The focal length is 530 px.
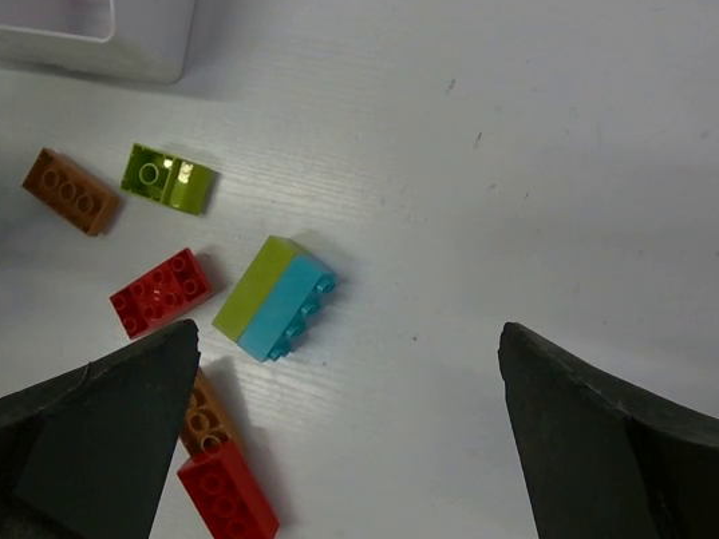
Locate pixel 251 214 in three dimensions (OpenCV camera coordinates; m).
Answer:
(-0.069, -0.035, 0.337)

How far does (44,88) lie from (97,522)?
1.207ft

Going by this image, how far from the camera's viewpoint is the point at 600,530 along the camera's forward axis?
85 mm

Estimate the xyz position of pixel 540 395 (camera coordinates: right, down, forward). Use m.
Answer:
(0.040, 0.028, 0.114)

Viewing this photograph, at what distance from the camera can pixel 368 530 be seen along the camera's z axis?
31.8 centimetres

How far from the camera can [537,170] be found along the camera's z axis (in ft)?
0.99

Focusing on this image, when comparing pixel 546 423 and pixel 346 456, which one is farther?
pixel 346 456

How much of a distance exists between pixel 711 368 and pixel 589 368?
228mm

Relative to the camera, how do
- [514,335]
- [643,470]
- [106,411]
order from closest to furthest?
[643,470]
[106,411]
[514,335]

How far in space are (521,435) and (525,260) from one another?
0.612 feet

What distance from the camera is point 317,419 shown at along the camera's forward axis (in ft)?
1.07

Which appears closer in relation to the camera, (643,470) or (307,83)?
(643,470)

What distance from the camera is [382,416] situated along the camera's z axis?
0.32 m

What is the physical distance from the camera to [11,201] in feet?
1.23

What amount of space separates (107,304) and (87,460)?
0.29 metres

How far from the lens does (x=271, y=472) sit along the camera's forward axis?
1.088 feet

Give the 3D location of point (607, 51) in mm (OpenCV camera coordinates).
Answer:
(140, -123, 293)

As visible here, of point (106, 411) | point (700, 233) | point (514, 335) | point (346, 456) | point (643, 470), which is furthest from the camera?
point (346, 456)

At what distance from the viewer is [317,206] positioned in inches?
12.89

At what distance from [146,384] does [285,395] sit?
0.22 meters

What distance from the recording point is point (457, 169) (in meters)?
0.31

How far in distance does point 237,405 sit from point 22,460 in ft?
0.89
